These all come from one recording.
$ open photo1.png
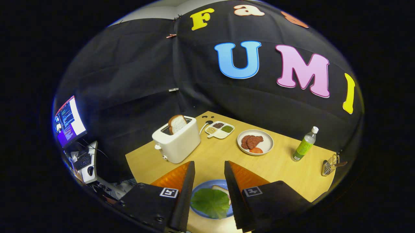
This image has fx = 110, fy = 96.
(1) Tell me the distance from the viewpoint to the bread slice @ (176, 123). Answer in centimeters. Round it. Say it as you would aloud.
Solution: forty-four centimetres
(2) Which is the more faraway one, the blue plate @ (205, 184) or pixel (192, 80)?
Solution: pixel (192, 80)
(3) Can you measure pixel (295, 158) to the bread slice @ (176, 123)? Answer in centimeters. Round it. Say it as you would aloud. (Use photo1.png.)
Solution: fifty-seven centimetres
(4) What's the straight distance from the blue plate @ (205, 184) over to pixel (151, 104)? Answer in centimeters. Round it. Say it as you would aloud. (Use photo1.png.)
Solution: ninety-two centimetres
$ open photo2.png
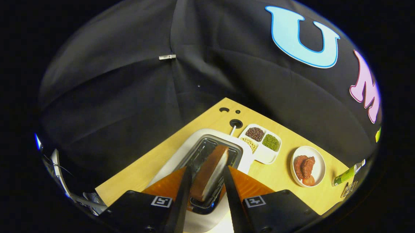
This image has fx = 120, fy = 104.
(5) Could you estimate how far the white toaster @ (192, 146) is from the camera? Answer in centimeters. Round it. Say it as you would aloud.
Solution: nineteen centimetres
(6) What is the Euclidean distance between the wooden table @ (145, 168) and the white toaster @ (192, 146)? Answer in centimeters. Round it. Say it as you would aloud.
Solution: twenty-four centimetres
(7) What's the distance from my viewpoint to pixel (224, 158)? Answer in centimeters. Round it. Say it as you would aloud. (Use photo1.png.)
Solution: forty-six centimetres
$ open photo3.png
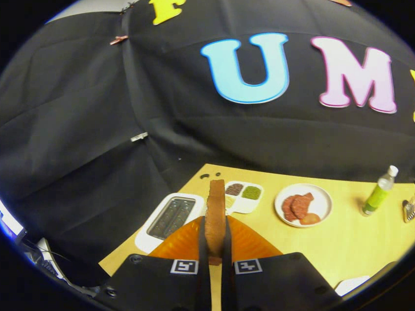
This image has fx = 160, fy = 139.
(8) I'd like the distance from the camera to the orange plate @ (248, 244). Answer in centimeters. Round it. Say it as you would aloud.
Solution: nine centimetres
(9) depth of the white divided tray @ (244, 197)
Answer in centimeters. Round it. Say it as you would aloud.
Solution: fifty-four centimetres
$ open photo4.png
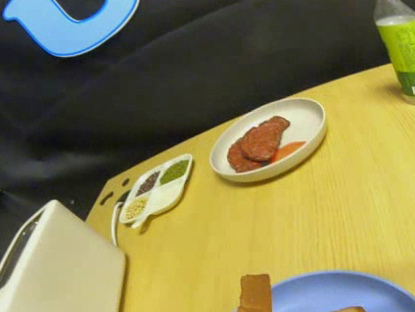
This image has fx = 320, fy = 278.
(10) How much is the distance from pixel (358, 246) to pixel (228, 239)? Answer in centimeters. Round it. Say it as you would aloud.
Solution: sixteen centimetres
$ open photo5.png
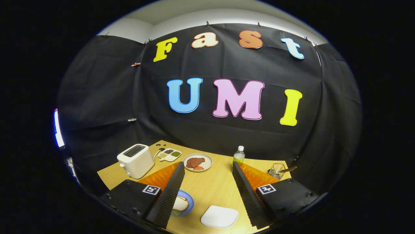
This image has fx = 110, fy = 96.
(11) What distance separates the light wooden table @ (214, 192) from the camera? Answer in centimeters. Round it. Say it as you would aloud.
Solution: forty-one centimetres
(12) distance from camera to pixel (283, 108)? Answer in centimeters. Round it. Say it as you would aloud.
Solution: sixty-one centimetres
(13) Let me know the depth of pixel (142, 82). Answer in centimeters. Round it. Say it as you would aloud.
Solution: ninety-five centimetres
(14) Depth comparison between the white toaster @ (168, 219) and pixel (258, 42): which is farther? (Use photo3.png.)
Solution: pixel (258, 42)
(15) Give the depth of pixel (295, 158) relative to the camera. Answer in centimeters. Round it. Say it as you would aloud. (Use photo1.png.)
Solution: thirty-four centimetres
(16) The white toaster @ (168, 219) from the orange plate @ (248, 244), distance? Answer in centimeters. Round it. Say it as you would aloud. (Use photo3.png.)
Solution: thirty centimetres
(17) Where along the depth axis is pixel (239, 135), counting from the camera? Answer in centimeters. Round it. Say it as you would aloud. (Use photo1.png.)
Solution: fifty-five centimetres
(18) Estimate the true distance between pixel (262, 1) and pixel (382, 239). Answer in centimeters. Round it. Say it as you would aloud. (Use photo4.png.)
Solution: fifty-four centimetres
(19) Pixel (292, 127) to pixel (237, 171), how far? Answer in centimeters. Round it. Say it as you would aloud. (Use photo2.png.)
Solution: fifty-two centimetres
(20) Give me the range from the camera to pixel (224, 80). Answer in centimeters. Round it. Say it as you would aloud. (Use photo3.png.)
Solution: fifty-seven centimetres
